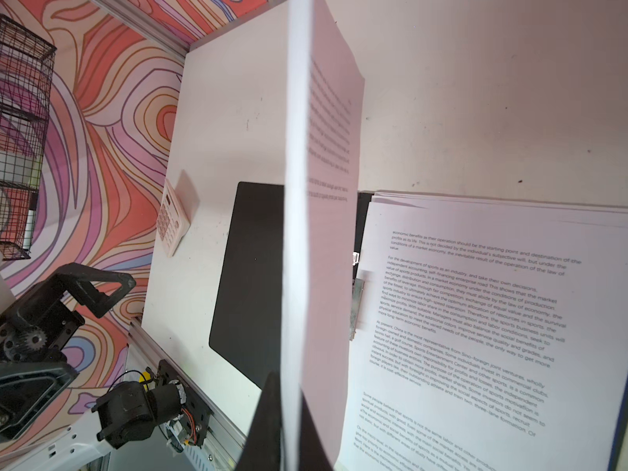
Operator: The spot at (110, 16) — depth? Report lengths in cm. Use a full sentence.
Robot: The spot at (110, 16) lies at roughly 56.1 cm from the camera.
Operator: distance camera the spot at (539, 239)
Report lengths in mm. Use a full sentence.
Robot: Seen from the camera, the spot at (539, 239) lies at a depth of 261 mm.
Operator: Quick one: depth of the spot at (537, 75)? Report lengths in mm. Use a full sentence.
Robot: From where the picture was taken, the spot at (537, 75) is about 276 mm away.
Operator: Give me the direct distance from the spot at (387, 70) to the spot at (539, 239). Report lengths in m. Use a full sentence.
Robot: The segment joining the spot at (387, 70) and the spot at (539, 239) has a length of 0.247 m.
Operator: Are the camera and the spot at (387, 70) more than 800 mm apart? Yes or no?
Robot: no
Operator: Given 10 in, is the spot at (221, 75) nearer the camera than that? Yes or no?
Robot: no
